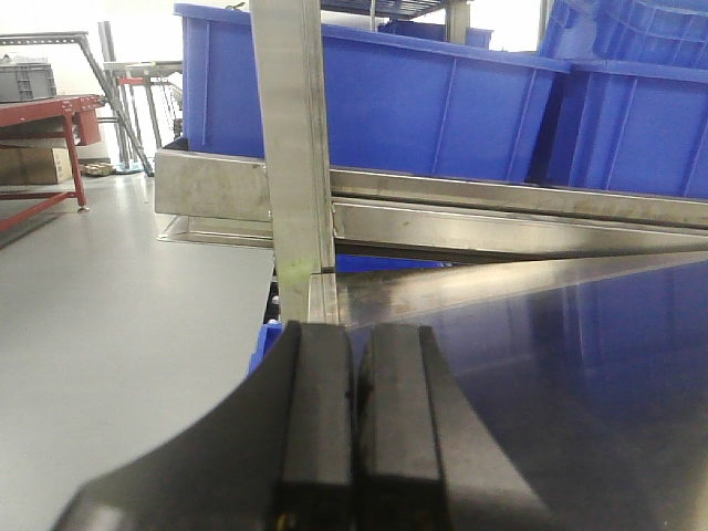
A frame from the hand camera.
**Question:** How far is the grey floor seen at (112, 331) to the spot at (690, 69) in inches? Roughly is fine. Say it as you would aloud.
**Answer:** seventy-six inches

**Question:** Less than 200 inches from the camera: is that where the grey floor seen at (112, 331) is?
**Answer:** yes

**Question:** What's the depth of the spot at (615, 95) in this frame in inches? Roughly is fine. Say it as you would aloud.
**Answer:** twenty-four inches

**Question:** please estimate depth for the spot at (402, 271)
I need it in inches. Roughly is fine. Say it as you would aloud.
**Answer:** twenty-two inches

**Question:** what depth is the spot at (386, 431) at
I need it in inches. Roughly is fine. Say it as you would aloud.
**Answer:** three inches

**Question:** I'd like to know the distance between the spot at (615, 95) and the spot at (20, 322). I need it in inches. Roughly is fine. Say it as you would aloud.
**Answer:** eighty-six inches

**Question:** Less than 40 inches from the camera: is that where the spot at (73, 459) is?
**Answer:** no

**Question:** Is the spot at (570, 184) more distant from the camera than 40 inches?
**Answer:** no

